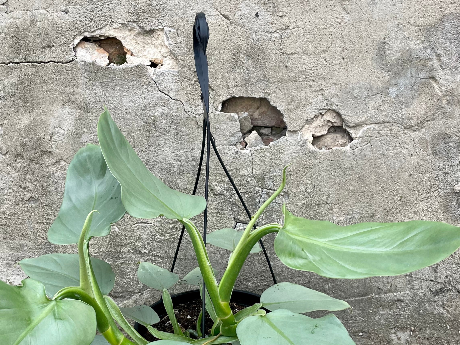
measured depth of the chipped hole in concrete near (126, 47)	1.059m
measured depth of pixel (374, 92)	1.033m
measured depth of the green stem near (247, 245)	0.855m
measured depth of pixel (264, 113)	1.077m
